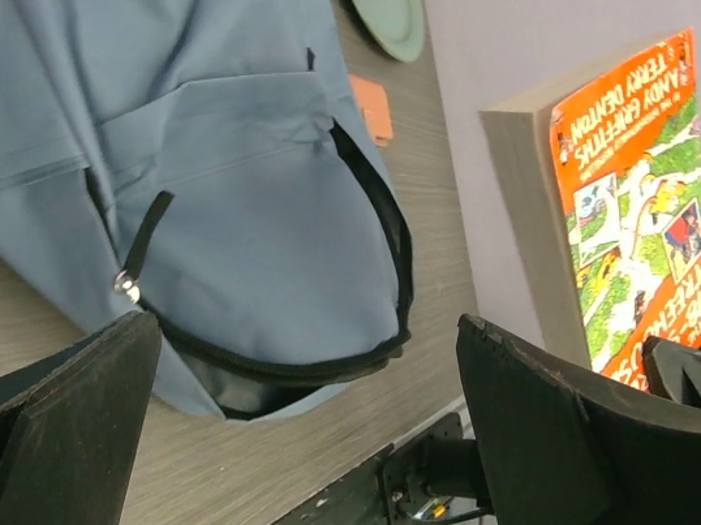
Is the bag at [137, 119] left or right of the gripper, and by how much? Use a full sentence. -> For the fingers to line up with the bag, the hand should shift 9cm to the left.
Relative to my fingertips, how far to the side is the book at [597, 155]? Use a full sentence. -> The side-to-side move that centers the gripper on the book at [597, 155] is 14cm to the right.
Checking: how far is the book at [597, 155] from my camera right now? Use a full sentence. -> Measured from the camera, the book at [597, 155] is 24cm away.
Tell me whether the jaws would still fall short of the bag once pushed 8.7cm along their axis. -> Yes.
